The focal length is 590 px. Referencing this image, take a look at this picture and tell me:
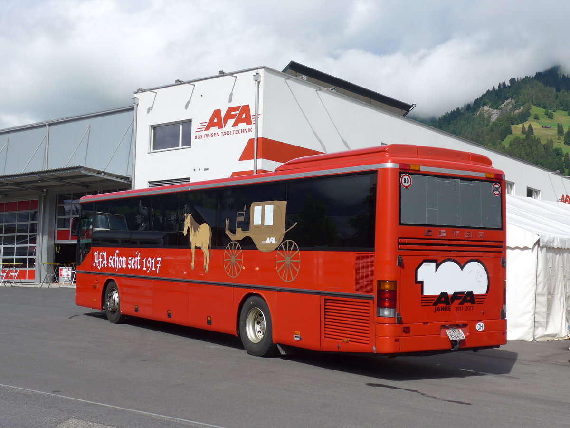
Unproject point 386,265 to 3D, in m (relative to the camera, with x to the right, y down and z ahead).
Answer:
(1.41, 0.70, 8.19)

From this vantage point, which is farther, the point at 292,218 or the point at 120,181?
the point at 120,181

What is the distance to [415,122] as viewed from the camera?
28250mm

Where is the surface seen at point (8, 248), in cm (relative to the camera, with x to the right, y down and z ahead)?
(-1560, 197, 3350)

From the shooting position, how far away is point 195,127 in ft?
75.6

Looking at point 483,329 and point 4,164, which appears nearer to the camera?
point 483,329

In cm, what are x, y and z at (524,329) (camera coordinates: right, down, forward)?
(552, 265, 1366)

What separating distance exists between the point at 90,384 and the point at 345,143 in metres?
17.8

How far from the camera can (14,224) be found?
33.3 meters

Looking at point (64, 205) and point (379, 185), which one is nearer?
point (379, 185)

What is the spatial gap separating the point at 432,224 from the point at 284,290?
2.69 meters

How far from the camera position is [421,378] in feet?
28.9

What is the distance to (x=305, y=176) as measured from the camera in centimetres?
956

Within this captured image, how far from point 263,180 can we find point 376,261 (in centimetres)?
294

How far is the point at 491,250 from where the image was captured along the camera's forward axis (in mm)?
9250

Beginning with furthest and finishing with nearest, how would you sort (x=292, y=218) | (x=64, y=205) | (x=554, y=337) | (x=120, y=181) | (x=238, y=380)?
(x=64, y=205) → (x=120, y=181) → (x=554, y=337) → (x=292, y=218) → (x=238, y=380)

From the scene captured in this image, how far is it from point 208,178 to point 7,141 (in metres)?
16.6

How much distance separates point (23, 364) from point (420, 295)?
19.7 feet

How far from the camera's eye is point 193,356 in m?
10.2

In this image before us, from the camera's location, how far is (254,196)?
10562mm

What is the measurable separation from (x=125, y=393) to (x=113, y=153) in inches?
839

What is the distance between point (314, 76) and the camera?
3080 centimetres

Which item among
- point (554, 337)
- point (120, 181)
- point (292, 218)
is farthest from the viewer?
point (120, 181)
